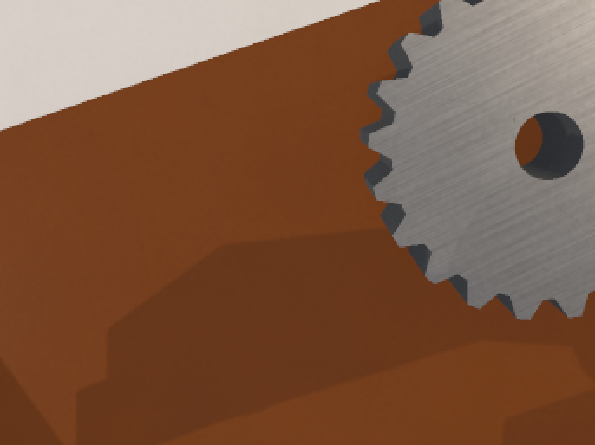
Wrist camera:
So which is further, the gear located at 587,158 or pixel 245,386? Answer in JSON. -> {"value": "pixel 245,386"}
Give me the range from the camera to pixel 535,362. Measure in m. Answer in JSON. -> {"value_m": 0.133}
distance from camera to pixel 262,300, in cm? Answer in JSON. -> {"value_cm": 13.1}
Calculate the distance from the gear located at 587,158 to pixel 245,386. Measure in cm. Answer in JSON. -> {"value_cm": 6.7}
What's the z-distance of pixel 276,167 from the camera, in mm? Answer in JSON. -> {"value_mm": 128}
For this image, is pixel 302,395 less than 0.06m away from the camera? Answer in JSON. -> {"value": false}
